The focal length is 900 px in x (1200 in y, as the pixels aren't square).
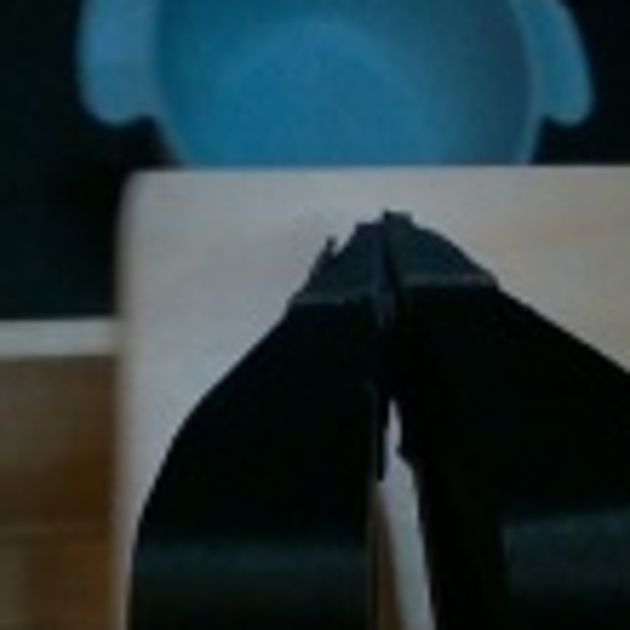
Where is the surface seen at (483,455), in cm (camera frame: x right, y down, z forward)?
(1.6, 0.9, 8.4)

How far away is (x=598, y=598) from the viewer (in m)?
0.073

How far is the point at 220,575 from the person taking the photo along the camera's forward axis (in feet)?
0.243

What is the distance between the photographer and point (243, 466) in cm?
8.2

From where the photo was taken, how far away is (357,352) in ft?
0.329

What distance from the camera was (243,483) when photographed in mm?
80

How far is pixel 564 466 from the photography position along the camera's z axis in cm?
7.9

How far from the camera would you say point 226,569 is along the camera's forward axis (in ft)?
0.244

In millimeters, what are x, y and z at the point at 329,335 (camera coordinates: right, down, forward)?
(2, 1, 103)

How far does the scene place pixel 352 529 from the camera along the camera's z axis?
0.075 metres

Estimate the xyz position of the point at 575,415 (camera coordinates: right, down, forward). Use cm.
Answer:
(2.5, 0.7, 8.6)

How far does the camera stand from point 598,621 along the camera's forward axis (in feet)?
0.241
